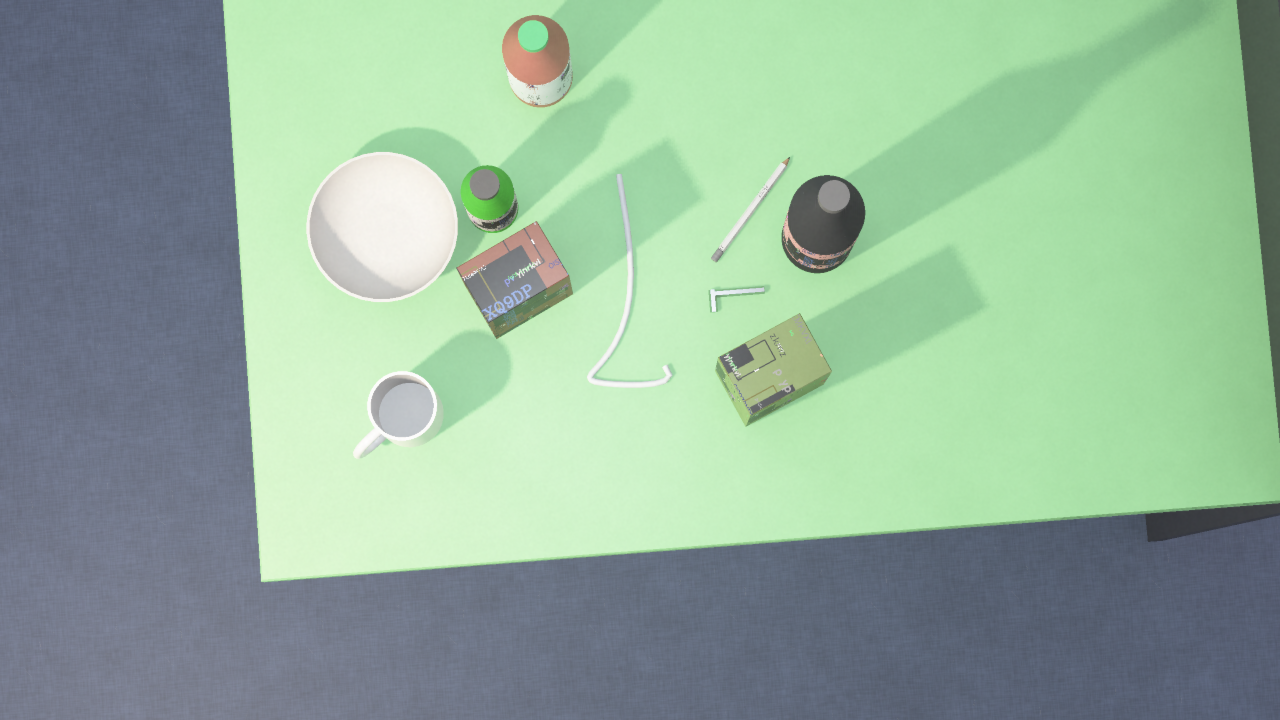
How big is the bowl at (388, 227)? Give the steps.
Real size ≈ 15.7 cm
Edge pixels: (307, 227), (457, 227)
Size in the image = 457 - 307 = 150 px
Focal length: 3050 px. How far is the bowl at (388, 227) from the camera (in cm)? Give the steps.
Distance from the camera = focal length * real size / size in the image = 3050 * 15.7 / 150 = 319.2 cm
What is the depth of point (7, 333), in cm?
412.5
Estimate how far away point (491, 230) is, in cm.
321.1
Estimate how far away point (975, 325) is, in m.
3.222
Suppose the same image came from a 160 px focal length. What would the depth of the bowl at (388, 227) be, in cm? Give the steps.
Distance from the camera = focal length * real size / size in the image = 160 * 15.7 / 150 = 16.7 cm
